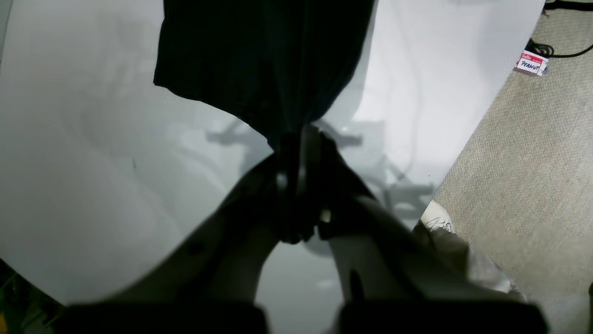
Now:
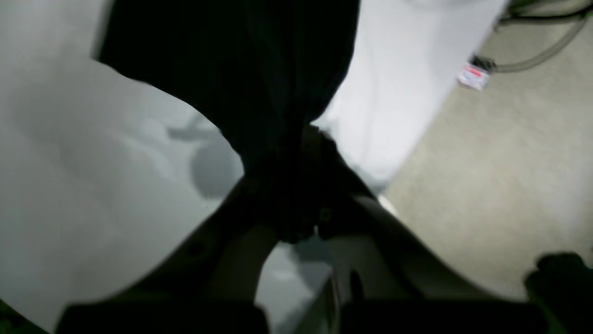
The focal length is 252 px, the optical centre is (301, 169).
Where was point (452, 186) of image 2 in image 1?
[515, 187]
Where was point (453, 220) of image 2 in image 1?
[519, 225]
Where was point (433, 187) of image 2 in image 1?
[492, 189]
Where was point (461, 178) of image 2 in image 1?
[526, 177]
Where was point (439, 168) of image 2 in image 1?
[498, 168]
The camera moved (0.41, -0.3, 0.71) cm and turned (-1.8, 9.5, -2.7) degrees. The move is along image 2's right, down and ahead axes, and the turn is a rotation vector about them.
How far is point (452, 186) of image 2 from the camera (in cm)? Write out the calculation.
In image 1: (515, 187)
Lens distortion: small
Corrected for the turn = (515, 187) rotated by (1.8, -9.5, 2.7) degrees = (450, 185)
Shift in x = 450 - 452 = -2 px, too small to triangulate
Depth by eye: about 116.0 cm
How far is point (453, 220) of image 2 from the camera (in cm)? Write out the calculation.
In image 1: (519, 225)
Lens distortion: small
Corrected for the turn = (519, 225) rotated by (1.8, -9.5, 2.7) degrees = (451, 219)
Shift in x = 451 - 453 = -2 px, too small to triangulate
Depth by eye: about 120.5 cm
